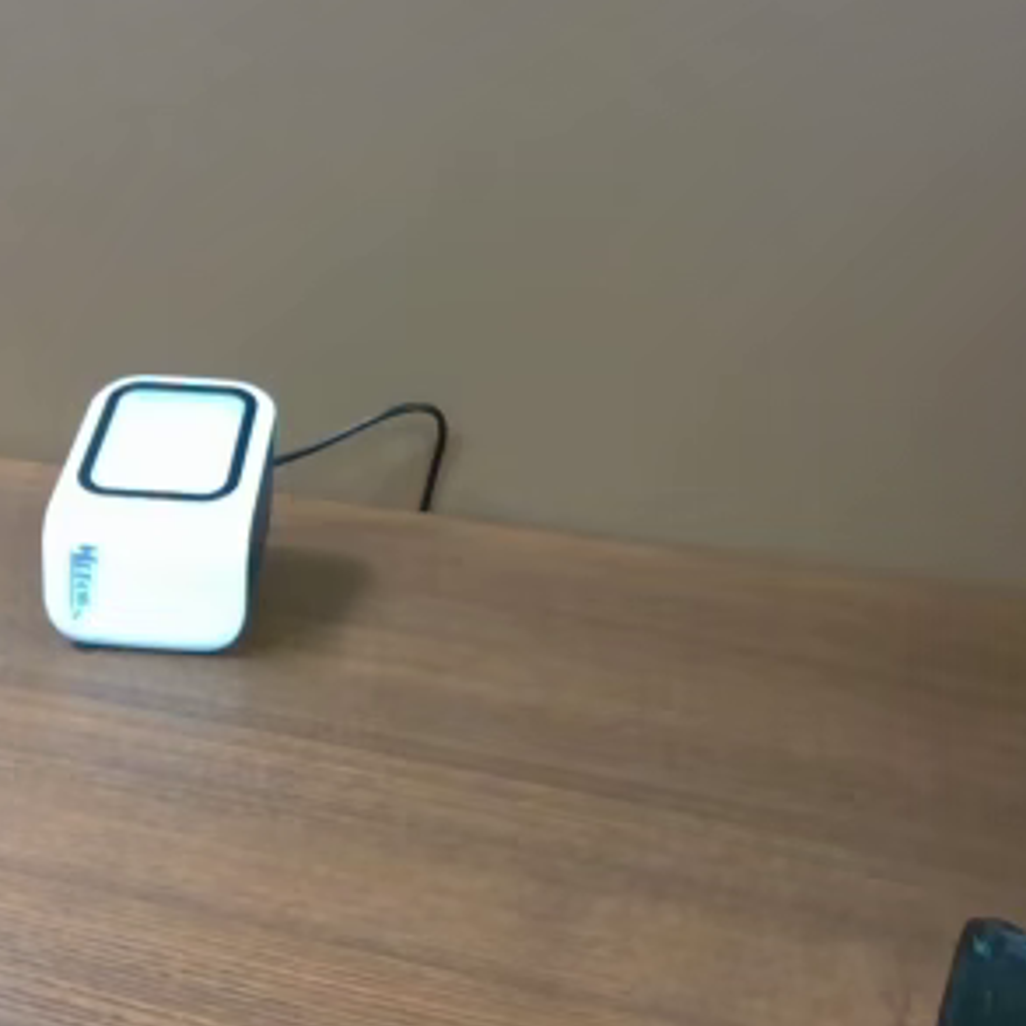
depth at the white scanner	48 cm
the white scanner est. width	9 cm
